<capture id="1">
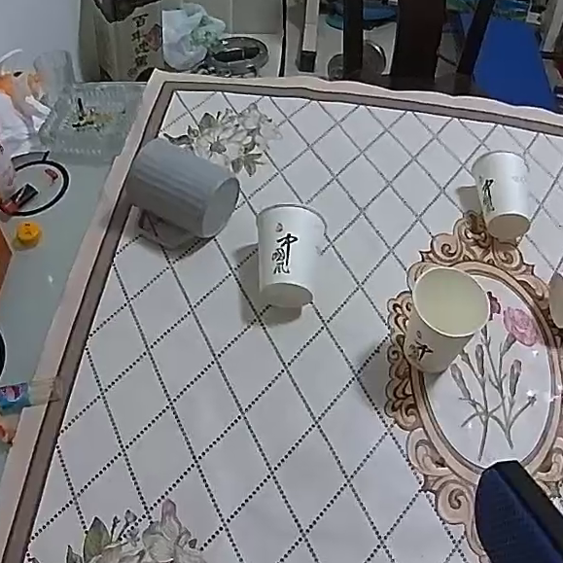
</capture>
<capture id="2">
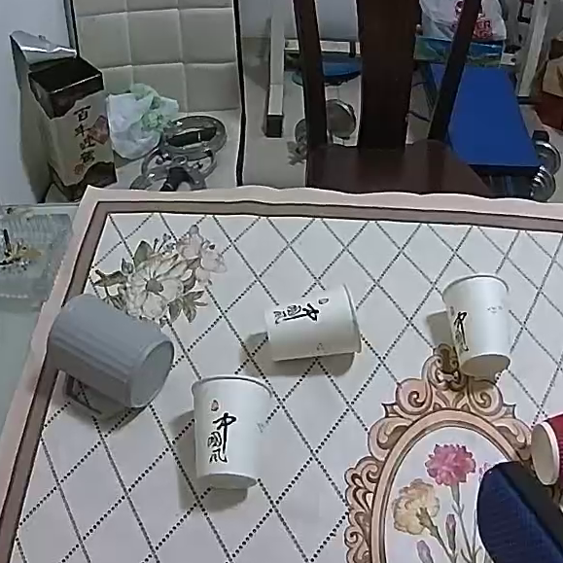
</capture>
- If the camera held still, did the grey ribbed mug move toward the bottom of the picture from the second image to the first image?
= no
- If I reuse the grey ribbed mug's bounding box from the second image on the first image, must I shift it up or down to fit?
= up
